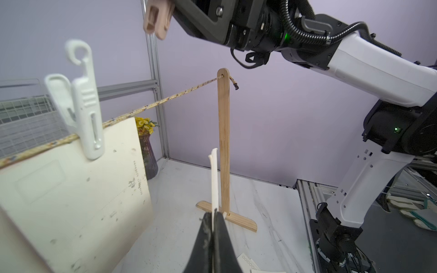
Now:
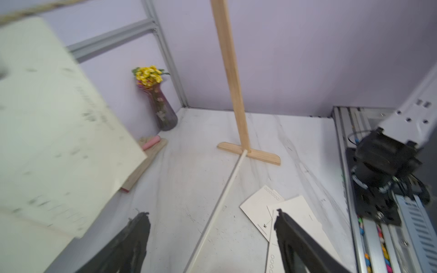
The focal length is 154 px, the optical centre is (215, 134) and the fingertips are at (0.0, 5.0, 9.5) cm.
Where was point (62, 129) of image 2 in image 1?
[113, 195]
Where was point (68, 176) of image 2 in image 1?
[101, 239]
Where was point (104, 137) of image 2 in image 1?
[134, 201]
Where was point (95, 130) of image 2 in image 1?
[131, 195]
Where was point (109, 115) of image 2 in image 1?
[143, 182]
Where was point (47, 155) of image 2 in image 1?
[97, 218]
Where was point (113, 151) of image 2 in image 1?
[135, 214]
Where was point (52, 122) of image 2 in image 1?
[110, 189]
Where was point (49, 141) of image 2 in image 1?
[101, 206]
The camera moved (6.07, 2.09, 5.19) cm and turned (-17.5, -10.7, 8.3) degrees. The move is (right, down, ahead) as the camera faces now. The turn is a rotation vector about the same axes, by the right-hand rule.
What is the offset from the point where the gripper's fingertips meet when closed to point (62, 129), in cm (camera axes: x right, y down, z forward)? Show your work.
Match in image 1: (113, 195)
Lens distortion: small
Without the rotation = (113, 195) rotated by (17.5, 10.7, -8.3) degrees = (161, 152)
Shift in x = 161 − 62 = 99 px
Pixels from centre = 161 − 215 = -54 px
Depth = (focal length × move right − pixels from centre × move ahead) ÷ shift = (154 × 6.07 − (-54) × 5.19) ÷ 99 = (934.78 − (-280.26)) ÷ 99 = 1215.04 ÷ 99 = 12.3 cm
Right of the camera = (x − centre x) × depth ÷ focal length = (62 − 215) × 12.3 ÷ 154 = -12.2 cm
Down from the camera = (y − centre y) × depth ÷ focal length = (129 − 134) × 12.3 ÷ 154 = -0.4 cm
Offset = (right, down, depth) − fingertips = (-12.2, -0.4, 12.3) − (0.0, 5.0, 9.5) = (-12.2, -5.4, 2.8) cm
Between the fingers? no
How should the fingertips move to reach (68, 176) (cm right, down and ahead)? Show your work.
Match in image 1: (101, 239)
Lens distortion: small
Without the rotation = (101, 239) rotated by (17.5, 10.7, -8.3) degrees = (162, 184)
Shift in x = 162 − 68 = 94 px
Pixels from centre = 162 − 215 = -53 px
Depth = (focal length × move right − pixels from centre × move ahead) ÷ shift = (154 × 6.07 − (-53) × 5.19) ÷ 94 = (934.78 − (-275.07)) ÷ 94 = 1209.85 ÷ 94 = 12.9 cm
Right of the camera ≈ -12.3 cm
Down from the camera ≈ 3.3 cm
Offset = (right, down, depth) − fingertips = (-12.3, 3.3, 12.9) − (0.0, 5.0, 9.5) = (-12.3, -1.7, 3.4) cm
Between the fingers? no
